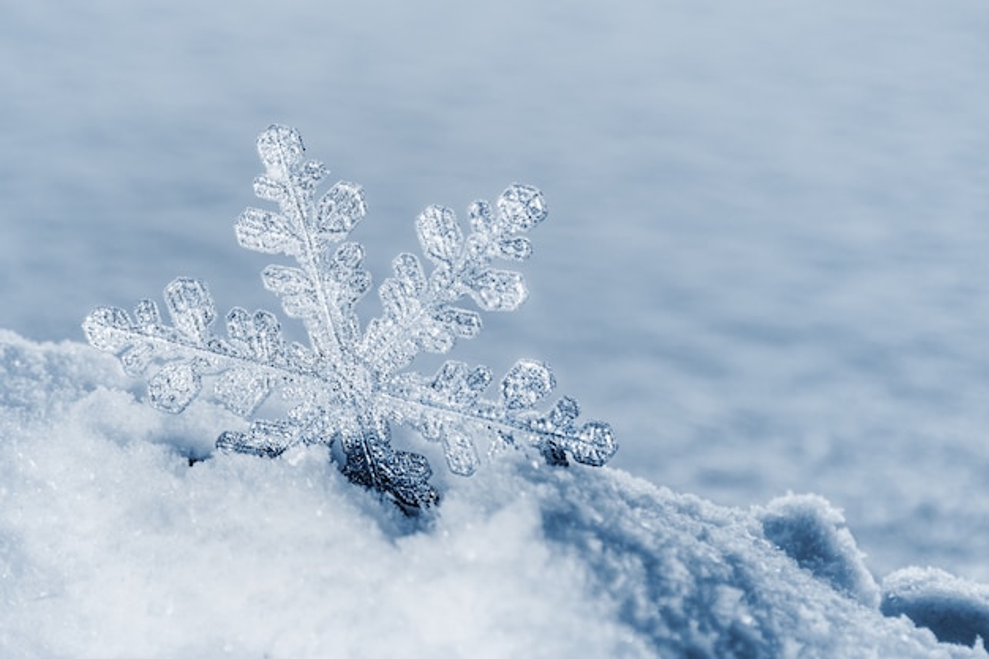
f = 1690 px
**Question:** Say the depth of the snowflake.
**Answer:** 254 mm

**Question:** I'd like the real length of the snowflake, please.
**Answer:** 80 mm

